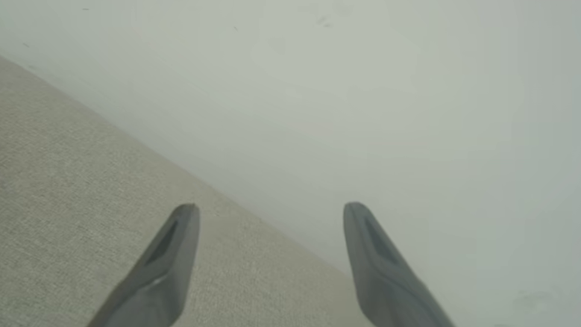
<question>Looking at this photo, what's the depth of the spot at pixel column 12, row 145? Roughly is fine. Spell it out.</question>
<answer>Thirty centimetres.</answer>
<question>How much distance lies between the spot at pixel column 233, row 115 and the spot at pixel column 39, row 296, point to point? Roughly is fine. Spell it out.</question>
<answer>Forty-five centimetres.</answer>
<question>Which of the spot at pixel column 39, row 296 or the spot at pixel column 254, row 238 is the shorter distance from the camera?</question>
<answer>The spot at pixel column 39, row 296.</answer>
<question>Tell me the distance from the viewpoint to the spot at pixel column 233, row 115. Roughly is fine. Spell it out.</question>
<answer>Sixty-three centimetres.</answer>
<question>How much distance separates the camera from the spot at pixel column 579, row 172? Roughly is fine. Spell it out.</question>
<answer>Sixty-eight centimetres.</answer>
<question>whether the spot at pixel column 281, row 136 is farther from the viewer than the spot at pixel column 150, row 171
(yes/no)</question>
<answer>Yes.</answer>
